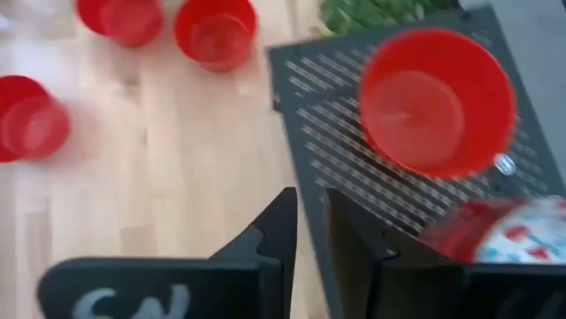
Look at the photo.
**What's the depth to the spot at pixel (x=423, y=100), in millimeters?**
262 mm

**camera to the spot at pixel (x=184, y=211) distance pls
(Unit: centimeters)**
39.8 cm

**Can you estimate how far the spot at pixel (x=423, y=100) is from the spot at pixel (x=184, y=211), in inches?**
12.8 in

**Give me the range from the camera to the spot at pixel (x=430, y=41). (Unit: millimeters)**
234 mm

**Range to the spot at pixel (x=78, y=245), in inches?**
15.3 in

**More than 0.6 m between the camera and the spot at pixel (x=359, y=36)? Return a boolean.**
false

